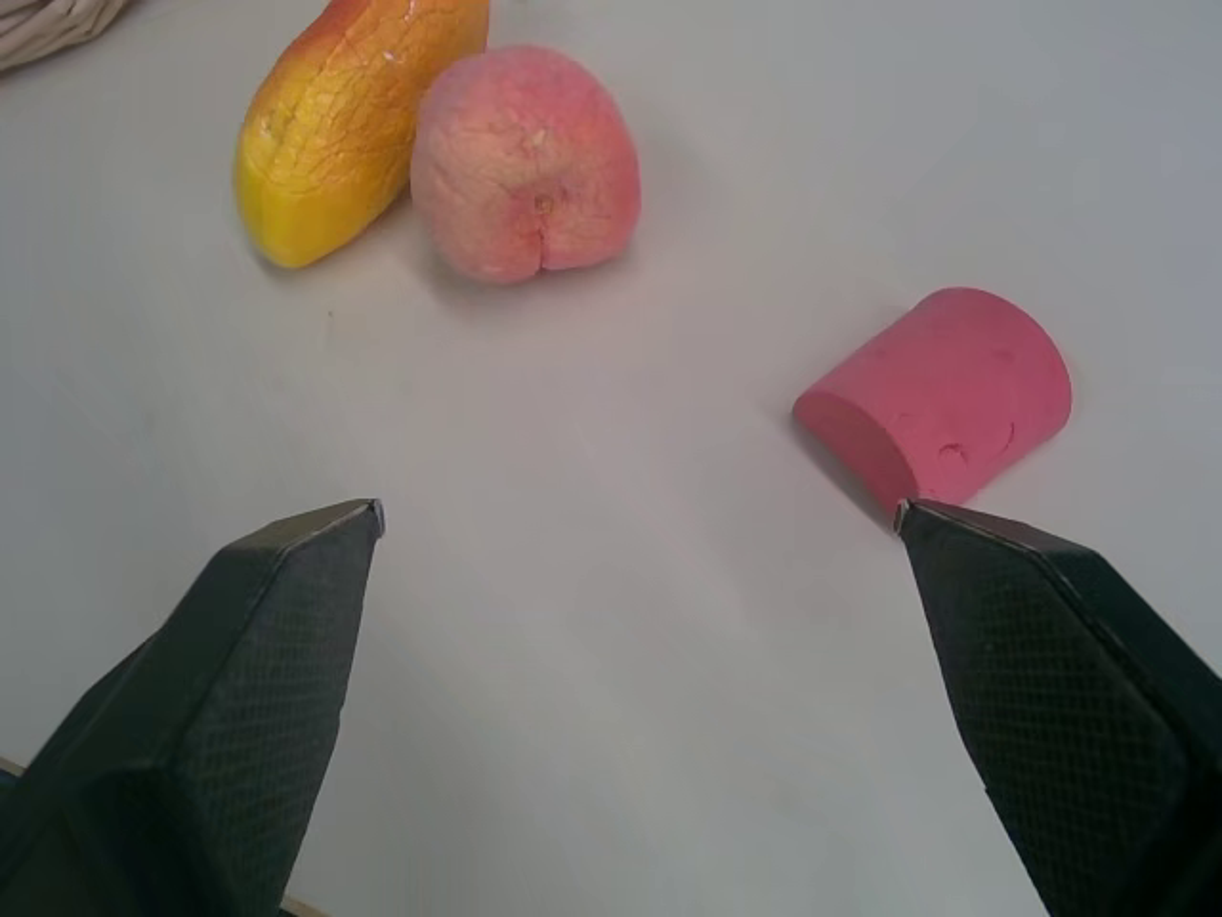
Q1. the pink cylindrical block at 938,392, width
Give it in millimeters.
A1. 58 mm

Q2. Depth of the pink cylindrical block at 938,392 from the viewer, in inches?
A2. 7.0 in

